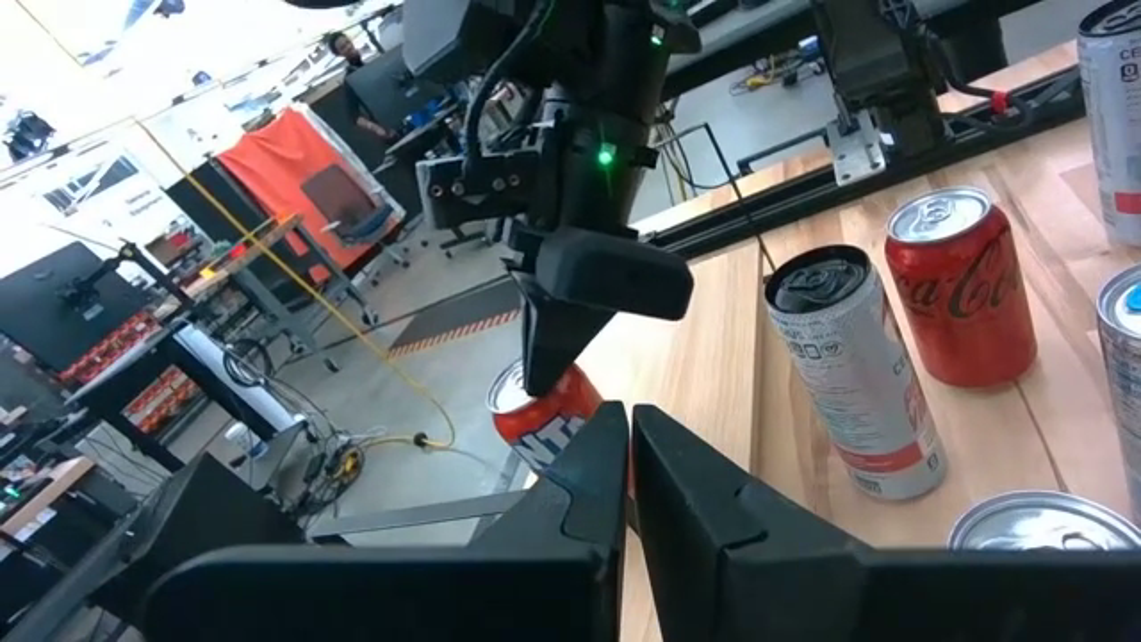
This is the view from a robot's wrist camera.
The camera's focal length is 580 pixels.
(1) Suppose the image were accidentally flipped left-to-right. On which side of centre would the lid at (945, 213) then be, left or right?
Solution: left
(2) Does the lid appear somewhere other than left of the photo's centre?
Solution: yes
